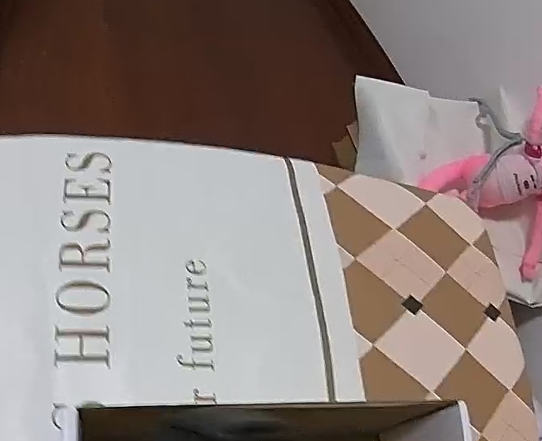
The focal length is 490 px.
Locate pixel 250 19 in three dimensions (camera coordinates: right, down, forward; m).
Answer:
(-0.025, -0.588, 1.337)

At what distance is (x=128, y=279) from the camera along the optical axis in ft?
0.840

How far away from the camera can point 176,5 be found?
49.87 inches

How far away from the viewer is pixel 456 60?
1.049 metres

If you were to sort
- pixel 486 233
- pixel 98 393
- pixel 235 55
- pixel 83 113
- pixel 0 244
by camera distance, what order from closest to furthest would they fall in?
pixel 98 393
pixel 0 244
pixel 486 233
pixel 83 113
pixel 235 55

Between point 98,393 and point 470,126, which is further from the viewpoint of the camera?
point 470,126

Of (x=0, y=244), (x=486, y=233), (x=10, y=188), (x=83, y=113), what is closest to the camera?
(x=0, y=244)

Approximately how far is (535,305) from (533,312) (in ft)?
0.158

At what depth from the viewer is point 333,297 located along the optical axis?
300 millimetres

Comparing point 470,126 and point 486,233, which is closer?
point 486,233

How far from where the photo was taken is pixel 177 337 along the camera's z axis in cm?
24.6

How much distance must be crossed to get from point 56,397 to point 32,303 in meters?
0.053

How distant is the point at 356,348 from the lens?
0.285 m

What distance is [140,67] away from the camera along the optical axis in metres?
1.053

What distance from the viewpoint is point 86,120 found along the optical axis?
0.905m

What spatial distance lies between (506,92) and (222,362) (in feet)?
3.013

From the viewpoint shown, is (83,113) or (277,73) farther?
(277,73)

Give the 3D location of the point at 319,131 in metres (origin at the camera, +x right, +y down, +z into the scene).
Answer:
(0.119, -0.210, 1.127)

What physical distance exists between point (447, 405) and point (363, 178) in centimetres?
20.1

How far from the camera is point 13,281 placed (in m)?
0.231

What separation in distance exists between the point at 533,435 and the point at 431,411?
0.166m

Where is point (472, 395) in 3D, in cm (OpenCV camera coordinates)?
(14.5, 10.7, 30.2)

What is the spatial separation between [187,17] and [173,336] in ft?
3.873
